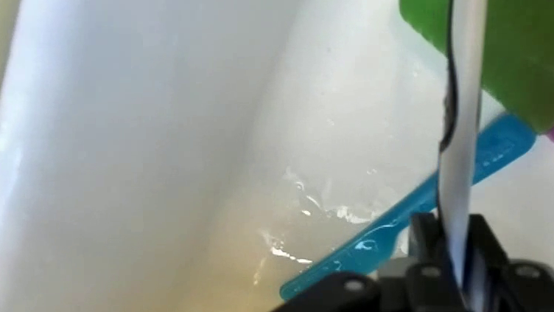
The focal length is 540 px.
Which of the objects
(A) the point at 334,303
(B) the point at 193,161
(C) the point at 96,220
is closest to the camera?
(A) the point at 334,303

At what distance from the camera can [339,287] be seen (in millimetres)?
116

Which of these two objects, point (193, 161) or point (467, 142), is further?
point (193, 161)

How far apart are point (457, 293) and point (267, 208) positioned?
20.7cm

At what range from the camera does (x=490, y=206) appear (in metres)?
0.276

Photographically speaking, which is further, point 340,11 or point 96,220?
point 340,11

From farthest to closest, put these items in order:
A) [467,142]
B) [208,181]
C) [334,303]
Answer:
[208,181] > [467,142] > [334,303]

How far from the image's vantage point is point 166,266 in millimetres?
290

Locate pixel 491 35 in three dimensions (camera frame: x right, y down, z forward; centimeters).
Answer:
(8.3, -4.7, 20.5)

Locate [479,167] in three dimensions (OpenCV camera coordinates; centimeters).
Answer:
(10.5, 0.6, 27.0)

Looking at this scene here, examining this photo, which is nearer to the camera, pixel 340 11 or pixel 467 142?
pixel 467 142

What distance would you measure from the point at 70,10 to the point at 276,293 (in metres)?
0.211

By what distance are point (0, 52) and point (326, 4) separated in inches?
6.18

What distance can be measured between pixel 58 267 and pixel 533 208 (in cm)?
22.4

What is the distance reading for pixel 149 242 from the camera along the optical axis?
0.264m

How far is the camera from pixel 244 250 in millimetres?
324

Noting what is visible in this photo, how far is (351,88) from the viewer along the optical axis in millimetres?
286

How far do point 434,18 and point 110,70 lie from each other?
0.414 feet

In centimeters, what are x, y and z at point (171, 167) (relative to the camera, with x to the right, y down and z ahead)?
(-4.6, 0.5, 24.6)

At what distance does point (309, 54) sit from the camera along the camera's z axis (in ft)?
0.930

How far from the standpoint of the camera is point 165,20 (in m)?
0.200

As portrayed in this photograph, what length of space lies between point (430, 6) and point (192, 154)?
0.404ft

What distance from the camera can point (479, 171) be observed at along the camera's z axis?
27.0 cm
